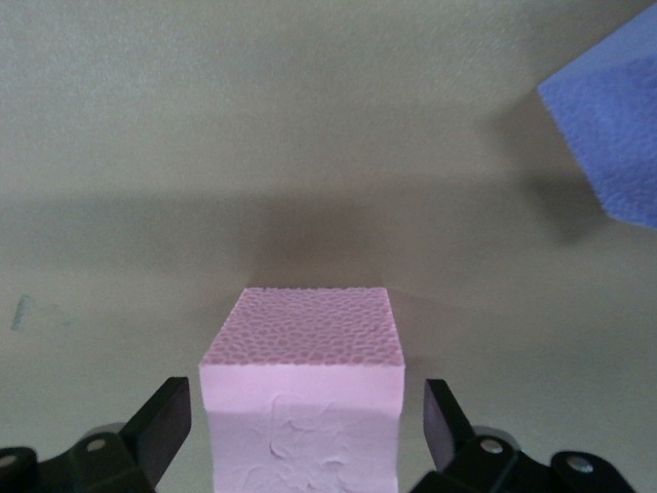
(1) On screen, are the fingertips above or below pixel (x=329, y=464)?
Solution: above
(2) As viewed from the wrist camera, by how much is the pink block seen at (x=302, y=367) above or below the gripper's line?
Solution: up 0.034m
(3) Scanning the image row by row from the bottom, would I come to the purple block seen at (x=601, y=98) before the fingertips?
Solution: no
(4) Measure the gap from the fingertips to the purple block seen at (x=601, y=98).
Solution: 0.147m
